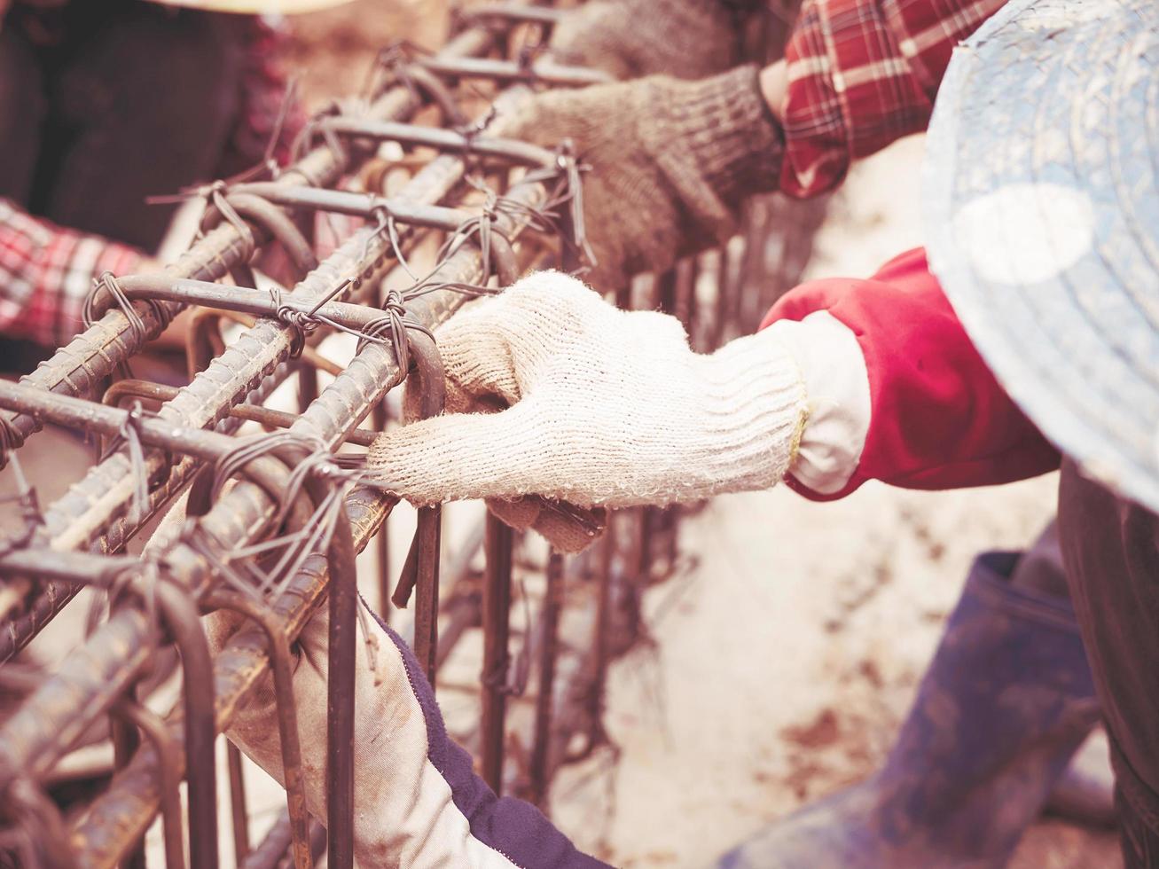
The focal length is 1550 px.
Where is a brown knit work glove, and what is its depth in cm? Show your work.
Location: (660, 163)
Opposite edges: (506, 133), (782, 143)
Span in the image = √((782 - 506)² + (143 - 133)²) = 276 px
Physical span ≈ 18.3 cm
Depth = focal length × physical span / span in the image = 1550 × 18.3 / 276 = 102.8 cm
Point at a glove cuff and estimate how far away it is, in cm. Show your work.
Location: (751, 414)
Opposite edges: (740, 490), (765, 331)
Span in the image = √((765 - 740)² + (490 - 331)²) = 161 px
Physical span ≈ 8.1 cm
Depth = focal length × physical span / span in the image = 1550 × 8.1 / 161 = 78.0 cm
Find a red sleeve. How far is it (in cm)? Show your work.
Location: (921, 385)
Opposite edges: (842, 280), (996, 482)
Span in the image = √((996 - 842)² + (482 - 280)²) = 254 px
Physical span ≈ 13.3 cm
Depth = focal length × physical span / span in the image = 1550 × 13.3 / 254 = 81.2 cm
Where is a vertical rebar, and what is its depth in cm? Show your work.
Location: (497, 646)
Opposite edges: (494, 790), (498, 520)
Span in the image = √((498 - 494)² + (790 - 520)²) = 270 px
Physical span ≈ 15.8 cm
Depth = focal length × physical span / span in the image = 1550 × 15.8 / 270 = 90.7 cm
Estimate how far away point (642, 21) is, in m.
1.25
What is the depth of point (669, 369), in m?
0.76
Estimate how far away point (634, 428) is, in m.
0.74
